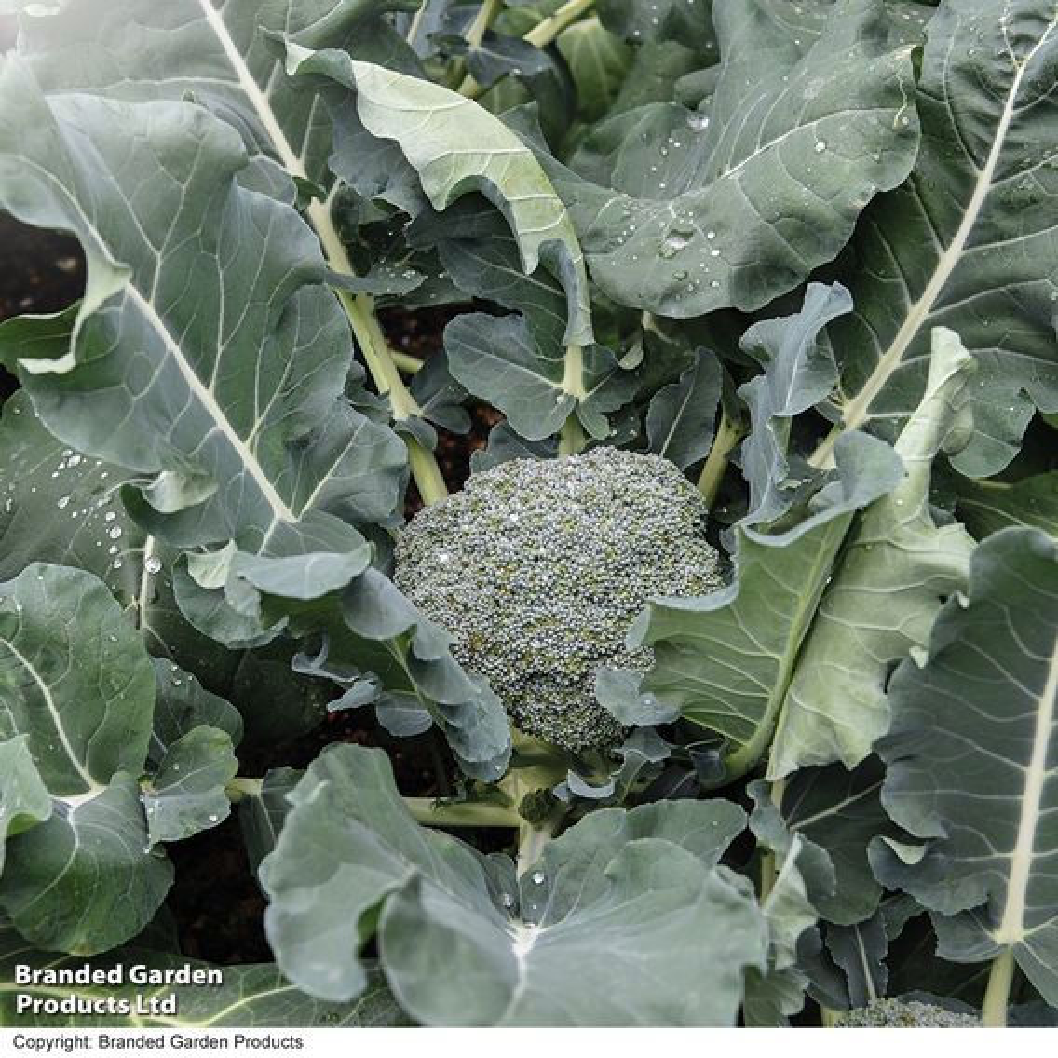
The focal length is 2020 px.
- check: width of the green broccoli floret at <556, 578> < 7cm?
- No
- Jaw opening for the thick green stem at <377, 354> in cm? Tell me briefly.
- Probably around 1.3cm.
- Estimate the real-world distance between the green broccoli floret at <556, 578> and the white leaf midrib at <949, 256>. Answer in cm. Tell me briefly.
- Just about 22.3cm.
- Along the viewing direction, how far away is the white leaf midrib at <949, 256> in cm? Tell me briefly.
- 87.6cm, roughly.
